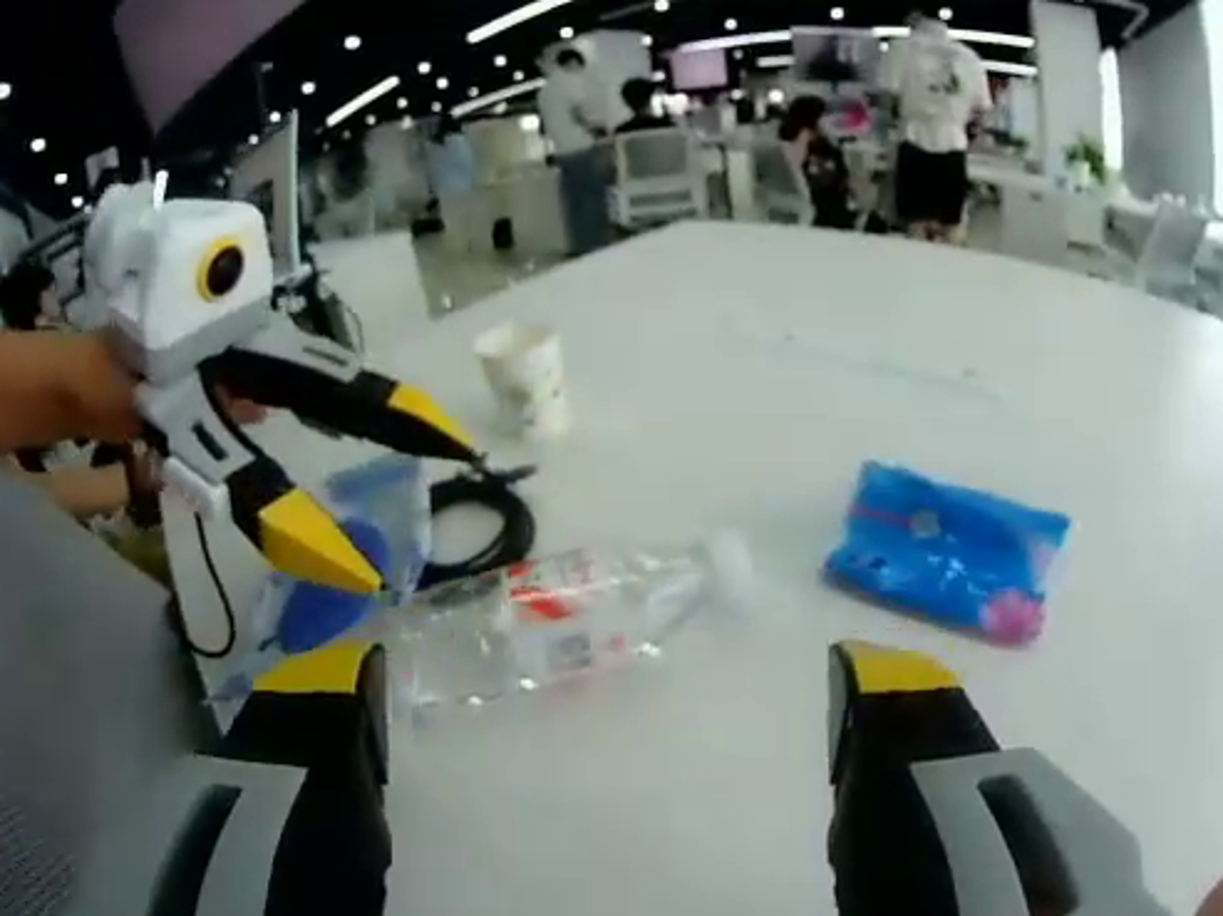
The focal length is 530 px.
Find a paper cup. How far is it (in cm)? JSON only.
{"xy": [522, 356], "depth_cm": 39.4}
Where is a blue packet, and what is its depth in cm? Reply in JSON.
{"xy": [941, 549], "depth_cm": 23.4}
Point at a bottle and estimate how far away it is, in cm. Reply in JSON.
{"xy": [522, 629], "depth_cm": 20.6}
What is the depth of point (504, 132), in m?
4.312
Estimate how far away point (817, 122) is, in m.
2.250
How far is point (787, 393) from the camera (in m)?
0.435
